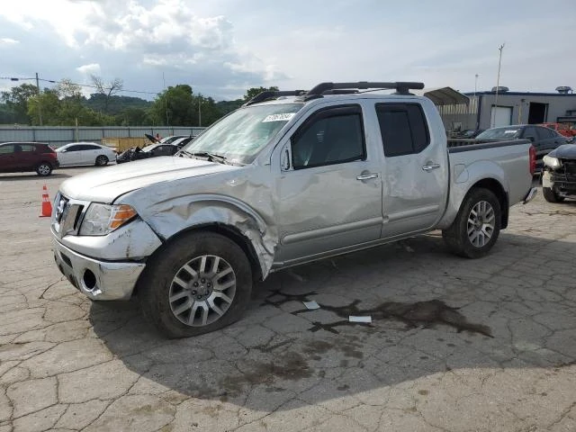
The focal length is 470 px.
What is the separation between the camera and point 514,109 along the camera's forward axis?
45.6m

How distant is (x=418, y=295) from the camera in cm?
460

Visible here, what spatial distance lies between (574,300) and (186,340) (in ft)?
11.6

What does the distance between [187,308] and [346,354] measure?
125 cm

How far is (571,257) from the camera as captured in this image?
579cm

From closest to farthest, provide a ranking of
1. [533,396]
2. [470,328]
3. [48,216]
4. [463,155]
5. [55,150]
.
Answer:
[533,396] < [470,328] < [463,155] < [48,216] < [55,150]

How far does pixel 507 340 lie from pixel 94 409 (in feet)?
9.63

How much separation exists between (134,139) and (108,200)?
124ft

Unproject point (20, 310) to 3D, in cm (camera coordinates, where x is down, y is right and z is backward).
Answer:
(86, -243, -431)

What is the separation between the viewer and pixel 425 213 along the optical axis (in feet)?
16.8

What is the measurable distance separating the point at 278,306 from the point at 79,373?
1772 millimetres

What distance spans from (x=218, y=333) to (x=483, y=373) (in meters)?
1.97

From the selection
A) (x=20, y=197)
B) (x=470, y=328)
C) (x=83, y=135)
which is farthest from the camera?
(x=83, y=135)

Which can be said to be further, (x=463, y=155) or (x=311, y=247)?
(x=463, y=155)

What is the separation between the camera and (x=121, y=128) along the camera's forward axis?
156ft

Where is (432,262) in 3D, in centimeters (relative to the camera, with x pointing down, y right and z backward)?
(56, 173, -570)

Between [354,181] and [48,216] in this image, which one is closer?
[354,181]

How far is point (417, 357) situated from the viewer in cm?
338

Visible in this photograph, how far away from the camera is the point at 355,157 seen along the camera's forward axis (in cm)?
452

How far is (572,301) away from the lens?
4410 millimetres

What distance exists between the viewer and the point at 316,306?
4.36 m

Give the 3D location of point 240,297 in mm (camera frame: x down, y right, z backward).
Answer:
(674, -391, -3930)
